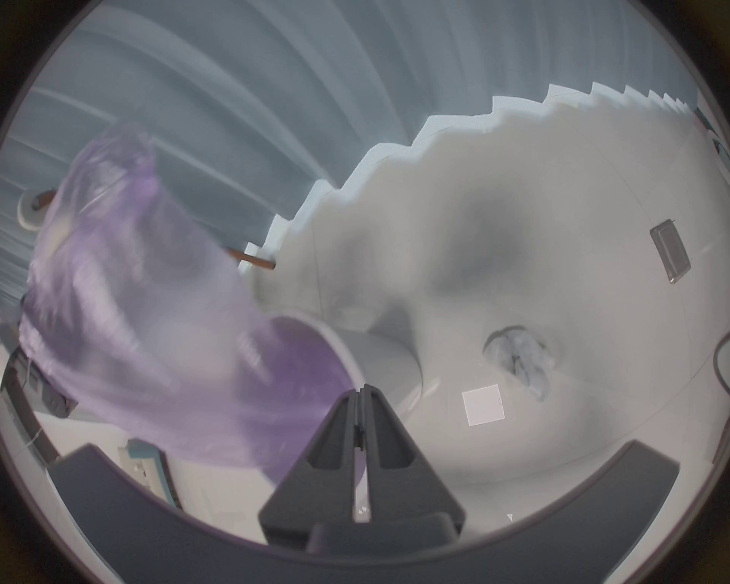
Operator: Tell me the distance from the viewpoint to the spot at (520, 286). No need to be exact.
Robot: 11 in.
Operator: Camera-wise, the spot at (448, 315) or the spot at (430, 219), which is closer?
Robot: The spot at (448, 315).
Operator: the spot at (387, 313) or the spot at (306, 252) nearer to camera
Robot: The spot at (387, 313).
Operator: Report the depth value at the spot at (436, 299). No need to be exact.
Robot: 14 in.
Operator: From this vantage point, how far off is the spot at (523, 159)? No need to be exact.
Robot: 12 in.
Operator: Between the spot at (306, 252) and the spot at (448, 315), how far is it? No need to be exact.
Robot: 17 in.
